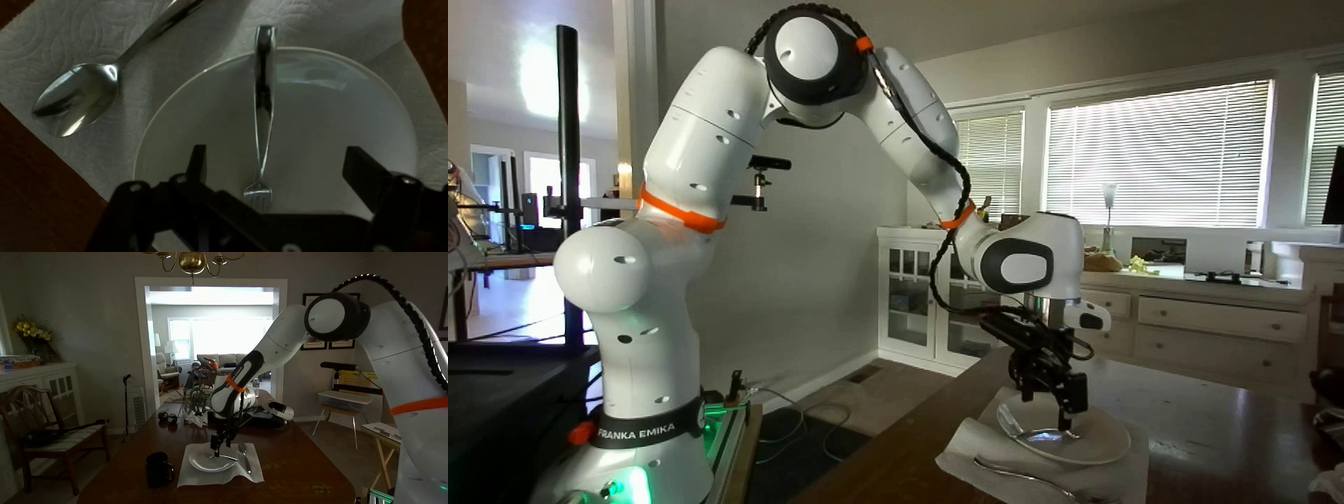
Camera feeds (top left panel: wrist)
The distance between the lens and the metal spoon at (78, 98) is 6.8 in.
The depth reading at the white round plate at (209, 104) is 7.0 in.
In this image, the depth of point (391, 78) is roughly 7.8 in.
